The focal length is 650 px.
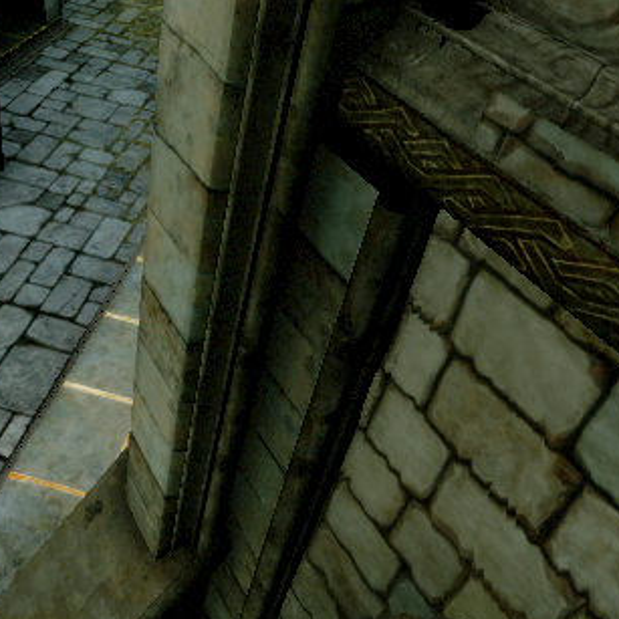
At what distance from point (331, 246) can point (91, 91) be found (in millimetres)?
12169

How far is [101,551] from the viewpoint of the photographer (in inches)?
142

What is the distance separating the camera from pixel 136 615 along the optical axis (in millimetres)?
3422

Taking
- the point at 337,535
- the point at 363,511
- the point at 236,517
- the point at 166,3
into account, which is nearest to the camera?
the point at 166,3

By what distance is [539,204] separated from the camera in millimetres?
1370

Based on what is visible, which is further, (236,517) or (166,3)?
(236,517)

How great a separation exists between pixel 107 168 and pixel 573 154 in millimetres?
10507

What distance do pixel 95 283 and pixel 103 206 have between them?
5.70ft

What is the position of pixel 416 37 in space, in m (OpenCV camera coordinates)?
(0.28, -0.73, 1.63)

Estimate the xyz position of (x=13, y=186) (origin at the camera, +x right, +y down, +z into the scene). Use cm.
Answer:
(-473, -199, 993)

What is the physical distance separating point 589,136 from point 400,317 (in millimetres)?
797

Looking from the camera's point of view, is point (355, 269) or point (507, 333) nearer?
point (507, 333)

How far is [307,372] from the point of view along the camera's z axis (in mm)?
2270

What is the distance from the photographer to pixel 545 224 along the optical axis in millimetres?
1376

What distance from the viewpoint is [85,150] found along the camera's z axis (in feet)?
36.1

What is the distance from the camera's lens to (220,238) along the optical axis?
200cm

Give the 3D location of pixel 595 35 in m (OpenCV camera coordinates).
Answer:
(0.63, -0.61, 1.35)

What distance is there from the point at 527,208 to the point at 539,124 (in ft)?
0.61

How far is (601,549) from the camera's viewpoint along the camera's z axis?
1588 mm

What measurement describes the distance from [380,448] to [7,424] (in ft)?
20.4

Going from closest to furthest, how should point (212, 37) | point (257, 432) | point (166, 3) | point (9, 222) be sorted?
point (212, 37) → point (166, 3) → point (257, 432) → point (9, 222)

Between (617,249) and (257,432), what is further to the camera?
(257,432)

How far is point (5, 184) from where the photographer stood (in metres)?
9.92
